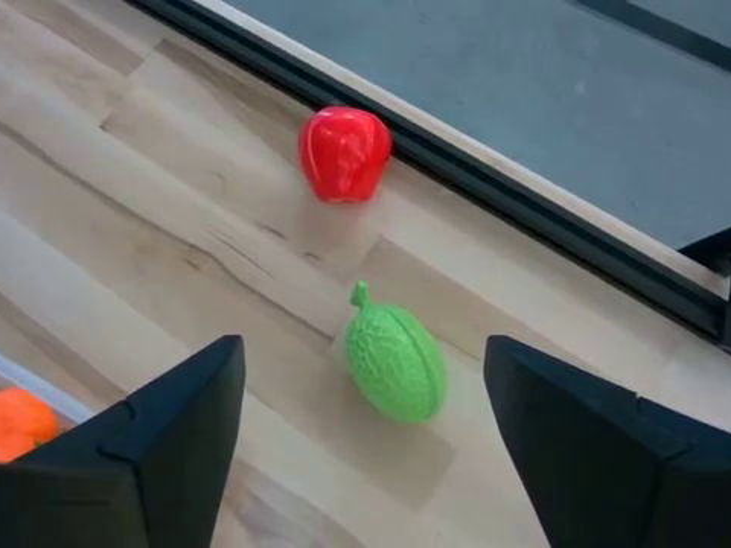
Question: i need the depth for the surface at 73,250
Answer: About 12.8in.

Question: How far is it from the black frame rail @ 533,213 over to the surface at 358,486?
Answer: It comes to 7.8in.

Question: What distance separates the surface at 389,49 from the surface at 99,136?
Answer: Straight line: 45.6in.

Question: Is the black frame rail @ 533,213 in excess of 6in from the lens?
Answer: yes

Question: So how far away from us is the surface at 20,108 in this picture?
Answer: That's 13.9in.

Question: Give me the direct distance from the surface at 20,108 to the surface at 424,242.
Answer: The distance is about 12.4in.

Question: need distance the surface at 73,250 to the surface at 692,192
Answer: Estimated: 54.1in.

